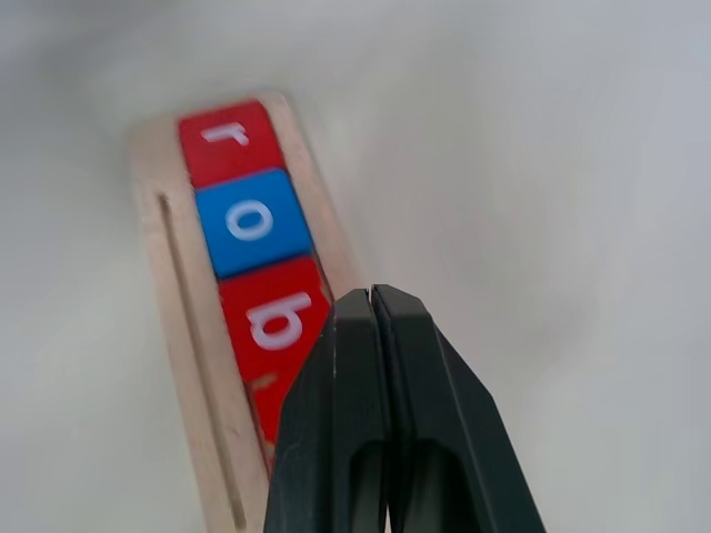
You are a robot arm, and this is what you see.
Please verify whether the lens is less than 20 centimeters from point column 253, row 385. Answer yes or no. Yes.
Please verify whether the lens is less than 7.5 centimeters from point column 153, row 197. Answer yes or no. No.
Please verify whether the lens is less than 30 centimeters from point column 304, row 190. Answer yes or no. Yes.
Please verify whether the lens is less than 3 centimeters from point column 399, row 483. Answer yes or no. No.
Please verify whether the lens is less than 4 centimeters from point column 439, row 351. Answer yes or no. No.
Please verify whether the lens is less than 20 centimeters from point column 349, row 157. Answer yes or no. Yes.
